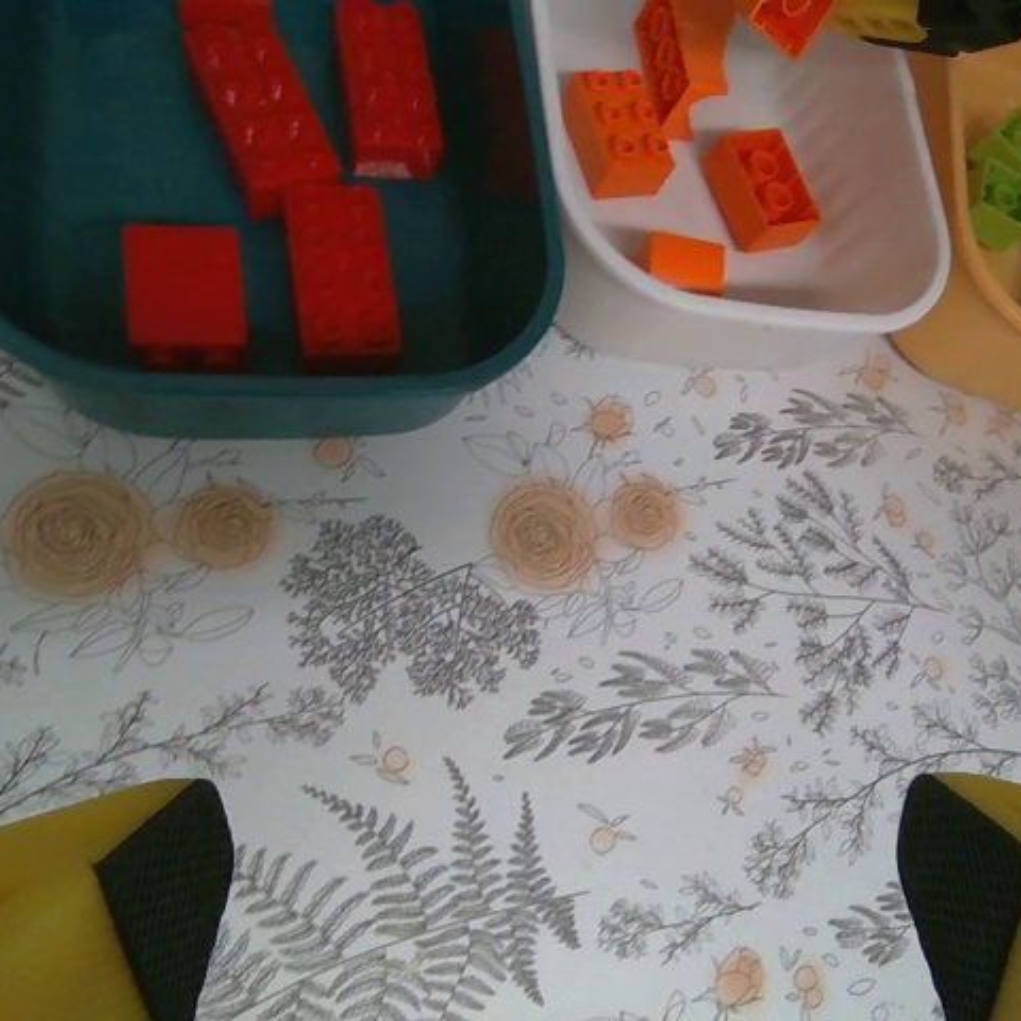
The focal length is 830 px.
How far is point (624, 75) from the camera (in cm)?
33.9
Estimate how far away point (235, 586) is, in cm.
25.5
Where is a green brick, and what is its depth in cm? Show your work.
Pixel: (1000, 192)
Opposite edges: (1002, 164), (1002, 249)
Size in the image = 249 - 164 = 85 px
True size ~ 4.2 cm
Distance = focal length * true size / size in the image = 830 * 4.2 / 85 = 41.0 cm
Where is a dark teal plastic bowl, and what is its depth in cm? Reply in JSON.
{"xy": [64, 132], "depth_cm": 27.3}
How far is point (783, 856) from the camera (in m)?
0.290
